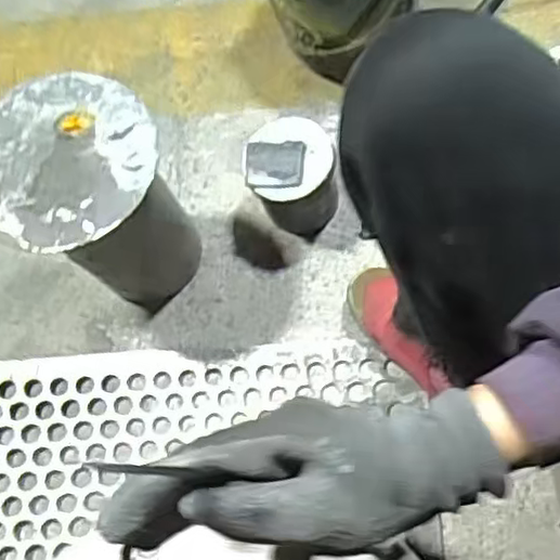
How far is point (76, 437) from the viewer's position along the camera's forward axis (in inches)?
28.06

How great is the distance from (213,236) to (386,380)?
245 mm

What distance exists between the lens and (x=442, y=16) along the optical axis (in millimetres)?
337

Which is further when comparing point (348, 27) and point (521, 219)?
point (348, 27)

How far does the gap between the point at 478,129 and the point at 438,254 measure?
67 mm

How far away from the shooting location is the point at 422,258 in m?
0.36

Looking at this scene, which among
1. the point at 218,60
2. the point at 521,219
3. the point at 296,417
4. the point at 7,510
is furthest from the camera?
the point at 218,60

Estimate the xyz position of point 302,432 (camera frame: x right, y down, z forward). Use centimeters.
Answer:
(1.1, 6.6, 29.1)

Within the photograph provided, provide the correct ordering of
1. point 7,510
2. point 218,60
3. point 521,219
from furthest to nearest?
point 218,60
point 7,510
point 521,219

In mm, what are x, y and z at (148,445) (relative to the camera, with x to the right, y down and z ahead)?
(-126, 167, 698)

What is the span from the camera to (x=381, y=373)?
682 millimetres

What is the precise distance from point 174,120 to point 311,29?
0.19 m

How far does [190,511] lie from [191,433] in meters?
0.41

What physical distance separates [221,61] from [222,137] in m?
0.10

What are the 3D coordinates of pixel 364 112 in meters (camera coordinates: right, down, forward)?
(0.043, -0.080, 0.332)

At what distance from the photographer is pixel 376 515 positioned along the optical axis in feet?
0.93

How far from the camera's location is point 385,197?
342mm

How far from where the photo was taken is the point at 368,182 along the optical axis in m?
0.34

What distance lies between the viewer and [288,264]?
2.447 ft

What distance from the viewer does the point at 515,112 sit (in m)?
0.33

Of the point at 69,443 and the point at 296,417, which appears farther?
the point at 69,443

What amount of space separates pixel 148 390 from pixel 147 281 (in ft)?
0.37

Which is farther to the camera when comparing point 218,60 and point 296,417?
point 218,60
